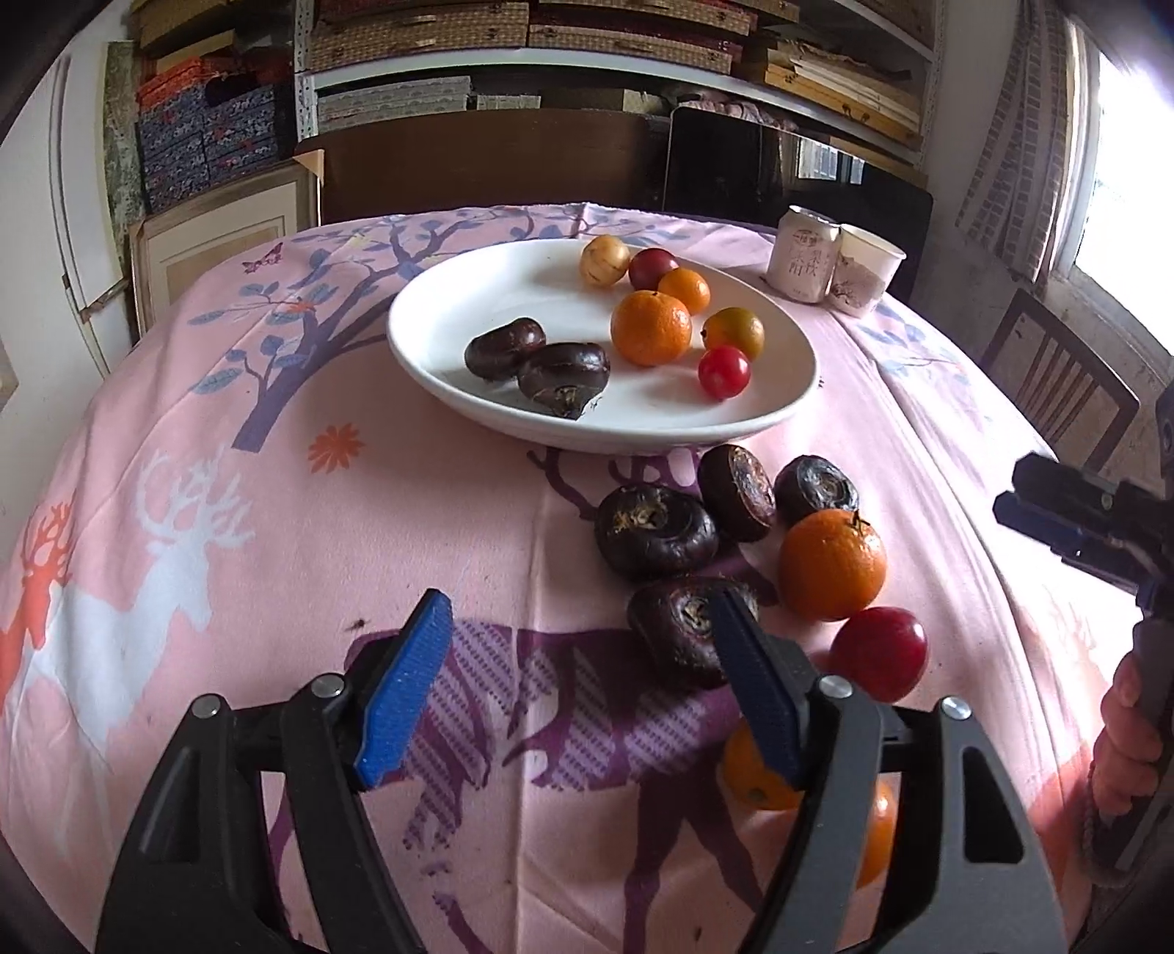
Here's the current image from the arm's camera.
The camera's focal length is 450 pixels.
With an aperture of 2.2 centimetres, is the gripper wide enough for the small orange mandarin near (650, 323)?
(1) No (2) Yes
(1) No
Which way, closer to the camera or farther from it, must the white paper cup near (866, 266) be carried to arrive at the white plate near (650, 409)?
(1) farther (2) closer
(2) closer
I need the small orange mandarin near (650, 323) at the white paper cup near (866, 266). Do I move it left or right in the picture?
(1) right (2) left
(1) right
Given that the white paper cup near (866, 266) won't move, must the white plate near (650, 409) go left or right to reach it?
(1) left (2) right
(2) right
